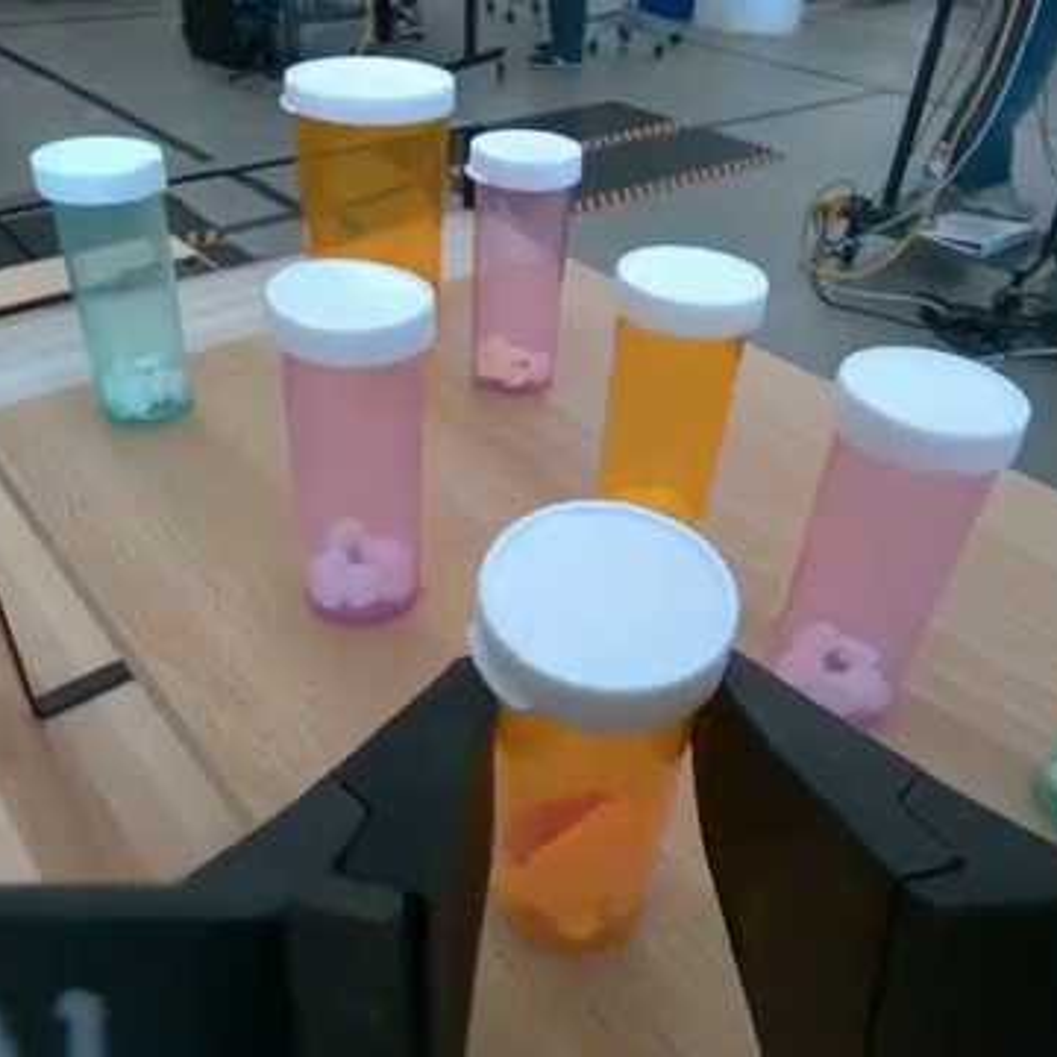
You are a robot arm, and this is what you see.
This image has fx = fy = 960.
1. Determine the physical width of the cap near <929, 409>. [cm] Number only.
1.7
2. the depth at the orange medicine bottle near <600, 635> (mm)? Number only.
93
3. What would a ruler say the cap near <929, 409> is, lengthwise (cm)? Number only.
2.6
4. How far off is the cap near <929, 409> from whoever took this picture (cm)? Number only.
13.2
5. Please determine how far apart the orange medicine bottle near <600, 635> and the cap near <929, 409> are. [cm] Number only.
6.9
